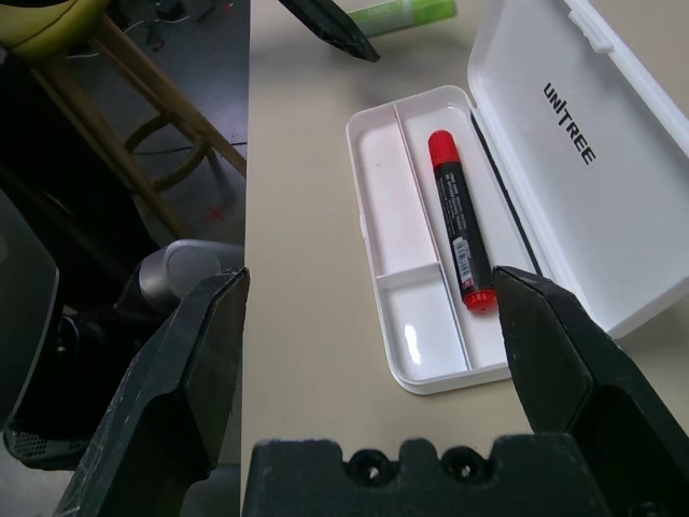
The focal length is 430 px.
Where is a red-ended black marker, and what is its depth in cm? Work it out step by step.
Pixel: (472, 266)
Edge pixels: (446, 224), (474, 218)
Size in pixels = √((474 - 446)² + (224 - 218)²) = 29 px
Physical size ≈ 1.6 cm
Distance = focal length × physical size / size in pixels = 430 × 1.6 / 29 = 23.7 cm
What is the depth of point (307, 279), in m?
0.265
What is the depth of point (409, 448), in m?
0.062
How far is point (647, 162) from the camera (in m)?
0.152
